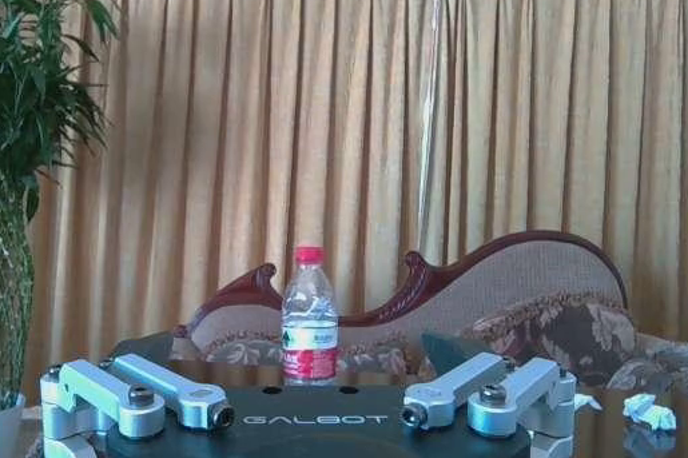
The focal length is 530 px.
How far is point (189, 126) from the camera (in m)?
2.606
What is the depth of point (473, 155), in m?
2.570
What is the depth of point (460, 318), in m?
1.926
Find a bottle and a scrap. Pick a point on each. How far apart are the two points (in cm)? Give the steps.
Bottle: at (307, 319), depth ≈ 59.3 cm
Scrap: at (647, 410), depth ≈ 66.3 cm
Gap across the image ≈ 45.4 cm
Depth gap = 66.3 − 59.3 = 7.0 cm
Straight-line distance = √(gap across the image² + depth gap²) = √(45.4² + 7.0²) = 45.9 cm
